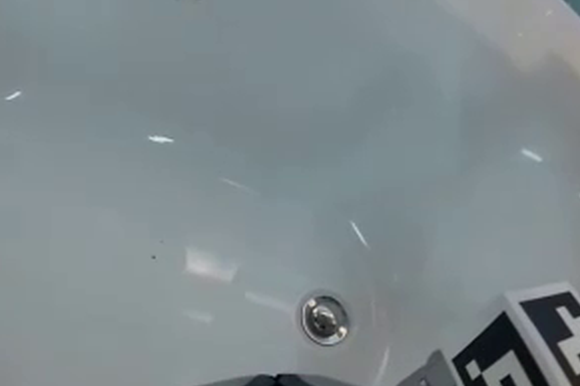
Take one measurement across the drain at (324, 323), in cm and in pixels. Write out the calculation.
Actual size ≈ 7.1 cm
Opposite edges: (324, 295), (324, 345)
Apparent size = 345 - 295 = 50 px
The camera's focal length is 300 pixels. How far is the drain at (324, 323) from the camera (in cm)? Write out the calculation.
Depth = focal length * actual size / apparent size = 300 * 7.1 / 50 = 42.6 cm
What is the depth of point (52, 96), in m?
0.314
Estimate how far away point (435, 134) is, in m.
0.352
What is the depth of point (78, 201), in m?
0.340
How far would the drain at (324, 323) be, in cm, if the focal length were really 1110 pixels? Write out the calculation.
Depth = focal length * actual size / apparent size = 1110 * 7.1 / 50 = 157.6 cm
